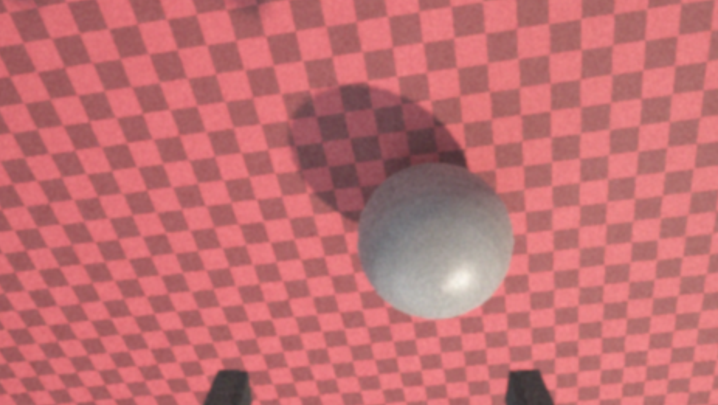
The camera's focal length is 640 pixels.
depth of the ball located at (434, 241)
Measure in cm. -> 20.5
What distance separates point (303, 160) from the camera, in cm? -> 25.1
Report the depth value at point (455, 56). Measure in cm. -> 22.5
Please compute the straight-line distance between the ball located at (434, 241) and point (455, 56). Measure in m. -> 0.067
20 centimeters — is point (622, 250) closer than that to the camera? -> no
